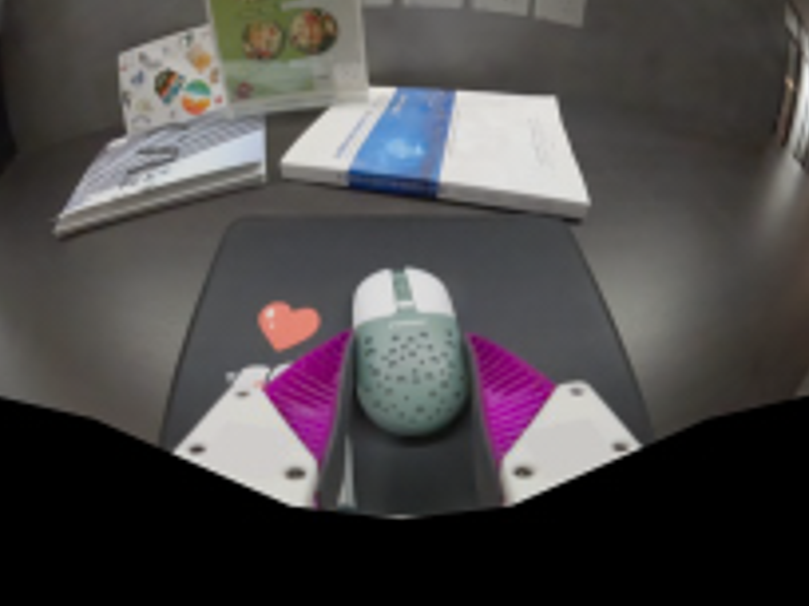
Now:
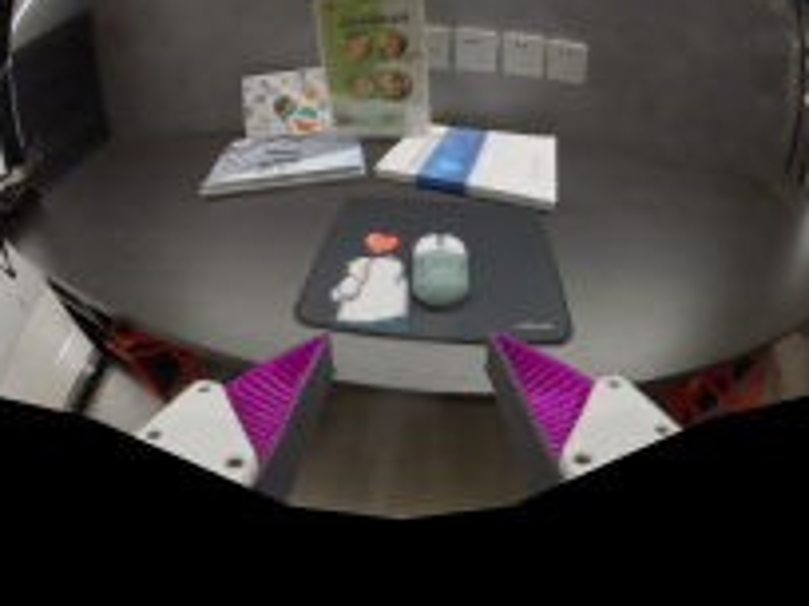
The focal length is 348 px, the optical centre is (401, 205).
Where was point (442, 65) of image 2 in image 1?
[383, 1]
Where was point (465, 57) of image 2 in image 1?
out of view
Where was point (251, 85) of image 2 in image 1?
[128, 61]
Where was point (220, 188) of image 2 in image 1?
[76, 218]
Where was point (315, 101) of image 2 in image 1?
[206, 70]
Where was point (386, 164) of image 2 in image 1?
[299, 155]
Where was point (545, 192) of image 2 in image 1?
[568, 187]
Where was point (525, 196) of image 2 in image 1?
[539, 196]
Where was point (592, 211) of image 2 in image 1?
[632, 211]
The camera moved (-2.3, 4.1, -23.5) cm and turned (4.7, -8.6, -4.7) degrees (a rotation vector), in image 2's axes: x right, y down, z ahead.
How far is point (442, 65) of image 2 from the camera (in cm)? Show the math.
In image 1: (383, 1)
Lens distortion: too large to triangulate
Depth: about 69.2 cm
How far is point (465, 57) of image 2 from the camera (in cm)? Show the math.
In image 1: out of view, so can't triangulate
Depth: about 67.4 cm
